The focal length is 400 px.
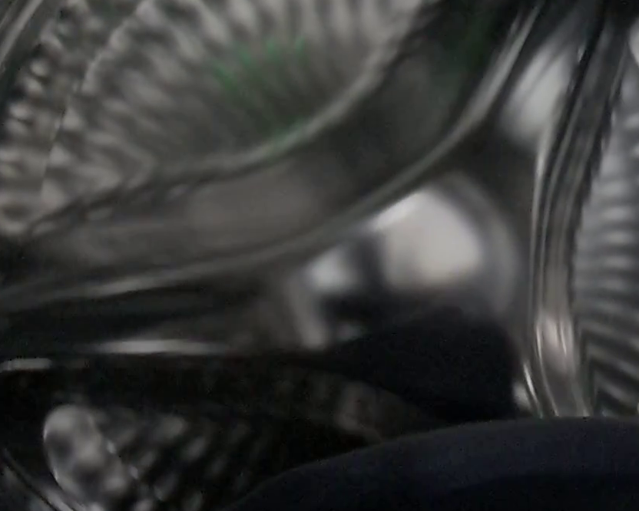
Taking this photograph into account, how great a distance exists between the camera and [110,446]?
19.1cm

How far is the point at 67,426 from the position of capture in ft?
0.63

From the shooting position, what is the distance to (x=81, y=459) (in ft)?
0.62

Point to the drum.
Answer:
[310, 141]

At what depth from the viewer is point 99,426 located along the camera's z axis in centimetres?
19.1

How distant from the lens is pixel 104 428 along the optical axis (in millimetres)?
191

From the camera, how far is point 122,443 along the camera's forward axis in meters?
0.19
